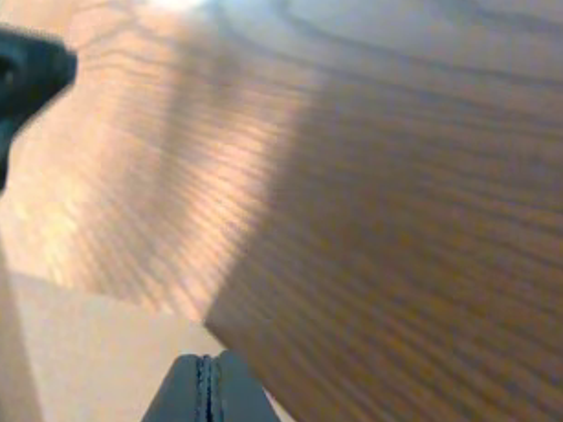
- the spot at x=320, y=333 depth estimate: 22.2 centimeters
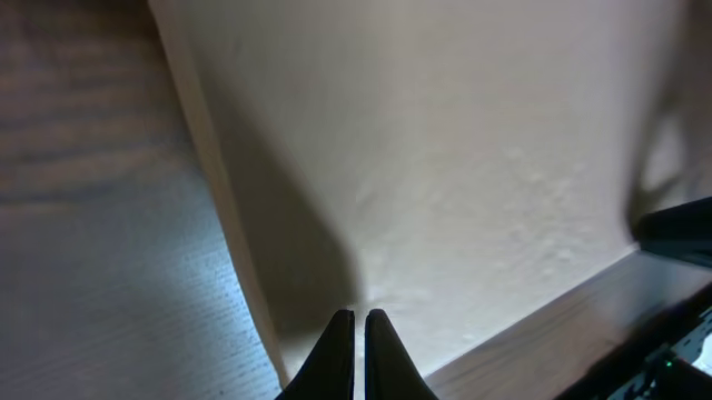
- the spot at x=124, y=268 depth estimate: 18.1 centimeters
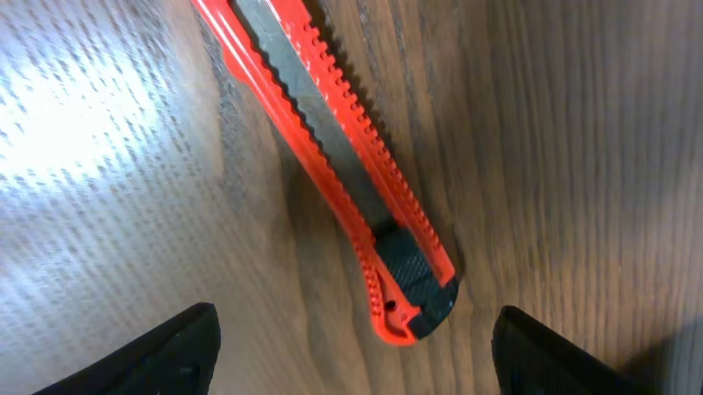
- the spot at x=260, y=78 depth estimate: 9.7 centimeters
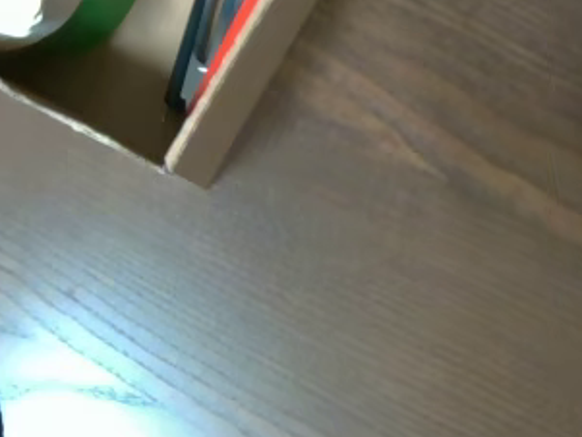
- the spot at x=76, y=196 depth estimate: 34.9 centimeters
